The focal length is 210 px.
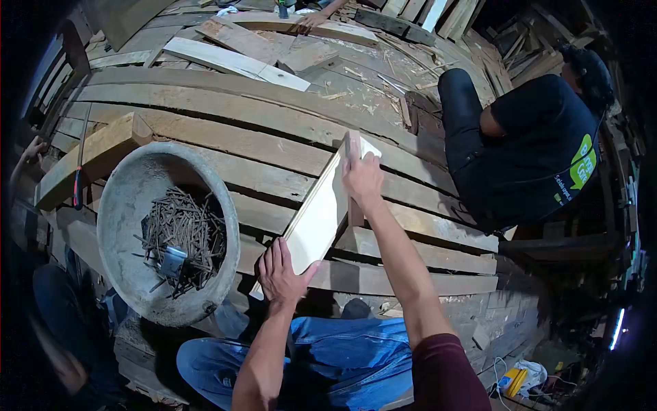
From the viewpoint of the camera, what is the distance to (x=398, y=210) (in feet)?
1.92

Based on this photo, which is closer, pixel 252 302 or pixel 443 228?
pixel 252 302

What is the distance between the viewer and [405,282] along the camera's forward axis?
12.56 inches

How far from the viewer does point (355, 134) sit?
0.49m

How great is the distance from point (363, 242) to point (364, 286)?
11.9cm

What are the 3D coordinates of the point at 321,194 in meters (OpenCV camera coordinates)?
(-0.027, -0.021, 0.484)

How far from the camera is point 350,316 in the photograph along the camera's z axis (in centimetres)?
44.9

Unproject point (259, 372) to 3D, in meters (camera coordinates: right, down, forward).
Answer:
(-0.117, 0.267, 0.237)

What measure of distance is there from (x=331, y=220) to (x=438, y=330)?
0.33 m

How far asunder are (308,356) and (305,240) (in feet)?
0.90

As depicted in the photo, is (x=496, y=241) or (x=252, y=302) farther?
(x=496, y=241)

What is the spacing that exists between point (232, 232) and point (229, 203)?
0.133 feet

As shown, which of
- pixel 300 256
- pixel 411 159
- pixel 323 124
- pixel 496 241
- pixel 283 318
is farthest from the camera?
pixel 496 241

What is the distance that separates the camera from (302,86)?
0.57 metres

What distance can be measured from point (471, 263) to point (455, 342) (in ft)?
1.98

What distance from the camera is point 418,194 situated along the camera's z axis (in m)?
0.61

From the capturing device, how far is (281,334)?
33.0cm

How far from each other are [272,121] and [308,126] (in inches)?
3.87

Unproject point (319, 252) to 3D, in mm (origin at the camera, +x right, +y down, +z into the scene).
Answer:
(-32, 110, 470)

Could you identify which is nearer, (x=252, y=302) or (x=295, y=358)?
(x=295, y=358)

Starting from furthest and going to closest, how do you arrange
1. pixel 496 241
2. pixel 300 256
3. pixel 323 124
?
1. pixel 496 241
2. pixel 323 124
3. pixel 300 256

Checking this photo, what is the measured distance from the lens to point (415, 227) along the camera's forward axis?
59.4cm

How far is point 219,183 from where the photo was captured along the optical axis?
0.856 feet
